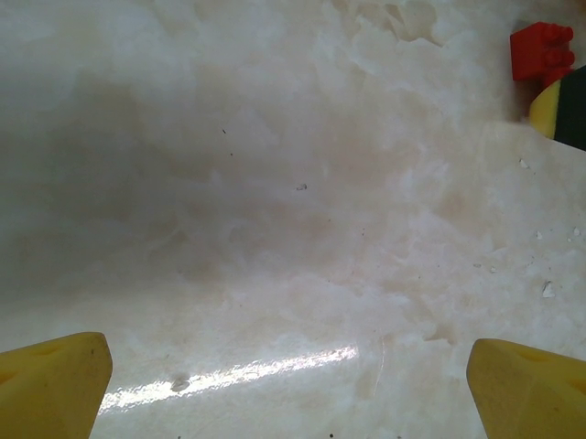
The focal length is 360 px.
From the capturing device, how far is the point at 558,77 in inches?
9.39

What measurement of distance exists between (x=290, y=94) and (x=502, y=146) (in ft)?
0.53

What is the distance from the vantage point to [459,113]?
229 mm

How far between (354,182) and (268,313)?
0.272ft

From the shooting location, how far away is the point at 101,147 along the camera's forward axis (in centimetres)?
14.6

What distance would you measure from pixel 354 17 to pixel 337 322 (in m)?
0.17

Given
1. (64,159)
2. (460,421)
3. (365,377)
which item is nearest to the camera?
(64,159)

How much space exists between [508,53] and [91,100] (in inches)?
10.46

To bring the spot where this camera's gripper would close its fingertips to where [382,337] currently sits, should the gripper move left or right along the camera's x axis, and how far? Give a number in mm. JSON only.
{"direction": "right", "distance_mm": 53}

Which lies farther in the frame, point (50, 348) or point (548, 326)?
point (548, 326)

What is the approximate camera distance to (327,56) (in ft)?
0.62

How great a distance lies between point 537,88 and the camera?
0.860ft

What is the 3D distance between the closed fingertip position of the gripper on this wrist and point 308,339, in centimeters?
9.4

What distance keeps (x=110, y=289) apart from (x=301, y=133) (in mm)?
114

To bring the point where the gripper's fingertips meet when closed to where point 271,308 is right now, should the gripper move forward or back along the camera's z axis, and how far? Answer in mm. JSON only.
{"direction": "forward", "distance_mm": 82}

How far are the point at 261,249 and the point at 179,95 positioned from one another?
3.11 inches

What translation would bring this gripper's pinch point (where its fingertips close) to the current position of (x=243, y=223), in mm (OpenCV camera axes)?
(-21, -34, 76)

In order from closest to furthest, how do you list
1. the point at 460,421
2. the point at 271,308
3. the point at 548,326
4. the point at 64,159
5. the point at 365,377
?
the point at 64,159 → the point at 271,308 → the point at 365,377 → the point at 460,421 → the point at 548,326

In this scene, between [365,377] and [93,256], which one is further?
[365,377]

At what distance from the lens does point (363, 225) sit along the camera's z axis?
7.81 inches

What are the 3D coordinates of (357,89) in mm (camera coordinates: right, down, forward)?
(39, -73, 197)

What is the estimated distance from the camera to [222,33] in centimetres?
16.6

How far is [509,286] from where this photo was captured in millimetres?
249

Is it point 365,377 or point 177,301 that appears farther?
point 365,377

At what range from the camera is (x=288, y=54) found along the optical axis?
0.591ft

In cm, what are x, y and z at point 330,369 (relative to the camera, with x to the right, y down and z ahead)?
(2.3, 7.7, 18.9)

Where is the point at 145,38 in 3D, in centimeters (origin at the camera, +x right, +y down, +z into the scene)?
(-6.1, -7.9, 15.3)
